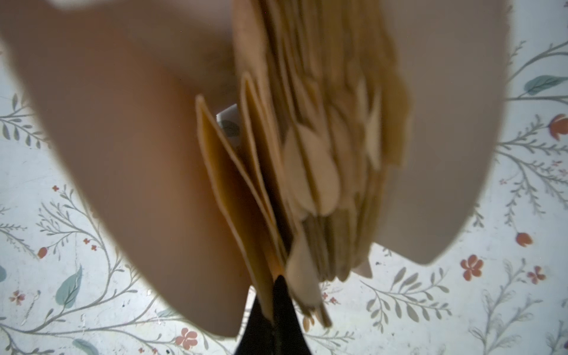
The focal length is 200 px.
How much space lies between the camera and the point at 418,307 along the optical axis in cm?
14.2

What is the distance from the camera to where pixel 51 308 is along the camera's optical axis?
0.145 metres

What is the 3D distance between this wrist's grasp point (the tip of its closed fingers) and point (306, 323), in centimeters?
7.6

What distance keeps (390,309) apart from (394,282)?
0.062 feet

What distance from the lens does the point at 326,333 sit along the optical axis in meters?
0.144

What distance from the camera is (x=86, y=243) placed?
5.57 inches

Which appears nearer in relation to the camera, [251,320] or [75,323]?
[251,320]

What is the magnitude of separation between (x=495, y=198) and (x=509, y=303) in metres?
0.072

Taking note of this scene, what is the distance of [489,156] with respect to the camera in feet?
0.442

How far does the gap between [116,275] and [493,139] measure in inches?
10.87

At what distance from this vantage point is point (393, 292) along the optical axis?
0.466ft

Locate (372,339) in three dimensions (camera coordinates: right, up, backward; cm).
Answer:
(7.2, -11.3, -14.4)

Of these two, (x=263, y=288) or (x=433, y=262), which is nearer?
(x=263, y=288)

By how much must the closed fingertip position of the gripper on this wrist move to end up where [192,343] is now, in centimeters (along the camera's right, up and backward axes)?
(-5.8, -6.6, -5.1)

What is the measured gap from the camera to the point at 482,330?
143 millimetres

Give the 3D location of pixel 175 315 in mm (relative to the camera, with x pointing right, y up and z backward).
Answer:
(-72, -97, -145)

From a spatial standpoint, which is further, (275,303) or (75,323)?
(75,323)

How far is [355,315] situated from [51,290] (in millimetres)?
221

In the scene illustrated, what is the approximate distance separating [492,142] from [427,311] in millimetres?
119

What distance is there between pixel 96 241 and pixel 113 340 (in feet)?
0.233

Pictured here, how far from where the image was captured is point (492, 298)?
141mm

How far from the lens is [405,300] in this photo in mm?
142

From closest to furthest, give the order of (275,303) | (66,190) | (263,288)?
(263,288)
(275,303)
(66,190)

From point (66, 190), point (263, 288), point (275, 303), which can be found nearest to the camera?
point (263, 288)

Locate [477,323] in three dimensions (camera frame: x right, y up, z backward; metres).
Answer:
(0.146, -0.101, -0.143)

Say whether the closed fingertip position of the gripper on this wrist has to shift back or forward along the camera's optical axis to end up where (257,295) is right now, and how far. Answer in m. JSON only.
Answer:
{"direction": "back", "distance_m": 0.042}

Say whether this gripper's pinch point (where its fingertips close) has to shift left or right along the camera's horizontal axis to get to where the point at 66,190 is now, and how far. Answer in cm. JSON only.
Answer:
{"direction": "left", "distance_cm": 14.4}
